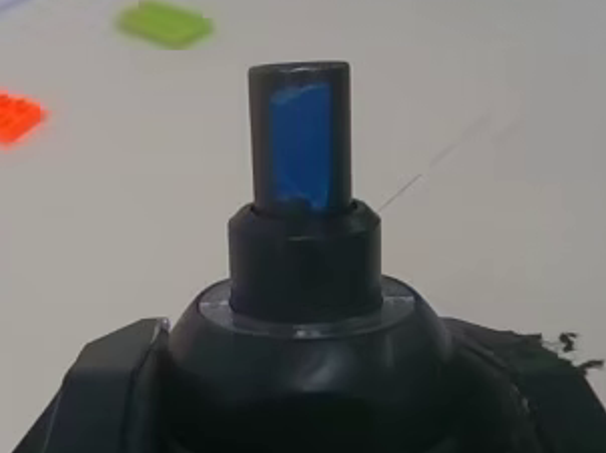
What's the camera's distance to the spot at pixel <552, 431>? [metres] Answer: It's roughly 0.069 m from the lens.
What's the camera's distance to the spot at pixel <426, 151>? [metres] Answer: It's roughly 0.415 m from the lens.
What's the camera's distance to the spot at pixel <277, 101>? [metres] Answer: It's roughly 0.077 m from the lens.
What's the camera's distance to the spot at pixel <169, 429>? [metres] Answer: It's roughly 0.081 m from the lens.
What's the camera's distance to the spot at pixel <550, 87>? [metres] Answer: It's roughly 0.458 m from the lens.
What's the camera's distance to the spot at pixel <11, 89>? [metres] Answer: It's roughly 0.516 m from the lens.
